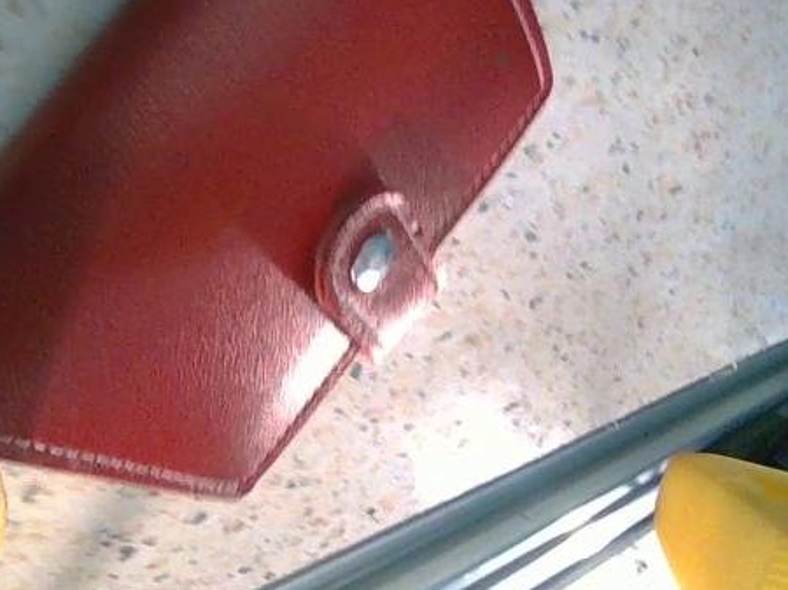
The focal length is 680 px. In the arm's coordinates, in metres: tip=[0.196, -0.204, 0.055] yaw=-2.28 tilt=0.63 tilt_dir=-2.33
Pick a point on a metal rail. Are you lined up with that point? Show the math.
Metal rail: pixel (543, 508)
Spot straight below the gripper: (237, 385)
Gap right in the picture ≈ 0.137 m
Gap up in the picture ≈ -0.147 m
Picture right, in the arm's axes = (cos(yaw), sin(yaw)) = (cos(-2.28), sin(-2.28)) = (-0.651, -0.759)
Picture up, in the arm's axes = (-sin(yaw), cos(yaw)) = (0.759, -0.651)
Move = gap right × picture right + gap up × picture up = 0.137 × (-0.651, -0.759) + (-0.147) × (0.759, -0.651) = (-0.201, -0.008) m
New position = tip + move = (0.196, -0.204) + (-0.201, -0.008) = (-0.005, -0.212) m
Distance to move = √((-0.201)² + (-0.008)²) = 0.201 m
Lined up (within 0.02 m)? 0.201 ≥ 0.02, so no
